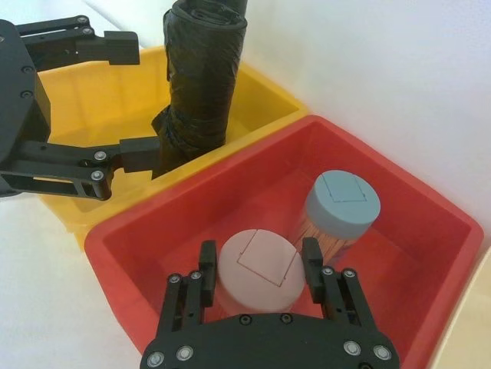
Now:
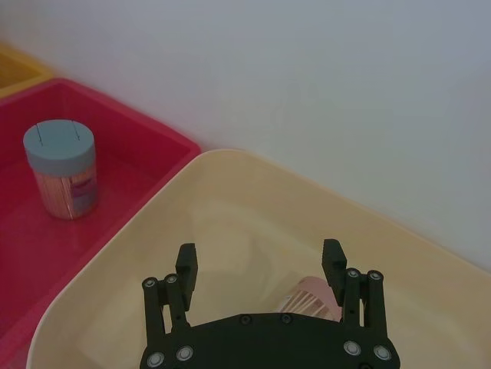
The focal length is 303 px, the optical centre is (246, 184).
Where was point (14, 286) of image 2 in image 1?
hidden
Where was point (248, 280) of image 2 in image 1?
out of view
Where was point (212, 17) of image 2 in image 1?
out of view
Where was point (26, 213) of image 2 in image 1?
hidden
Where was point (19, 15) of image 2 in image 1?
[290, 50]
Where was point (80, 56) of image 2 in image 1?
[342, 95]
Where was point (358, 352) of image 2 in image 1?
on the gripper
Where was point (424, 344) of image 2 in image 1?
out of view
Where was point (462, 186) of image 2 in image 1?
out of view
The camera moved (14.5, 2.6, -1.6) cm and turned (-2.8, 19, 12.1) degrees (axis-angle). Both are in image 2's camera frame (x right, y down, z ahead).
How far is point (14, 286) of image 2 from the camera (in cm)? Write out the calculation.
Match in image 1: hidden, so can't triangulate
Estimated depth ≈ 23.0 cm
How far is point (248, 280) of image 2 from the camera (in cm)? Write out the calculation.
Match in image 1: out of view, so can't triangulate
Estimated depth ≈ 28.9 cm
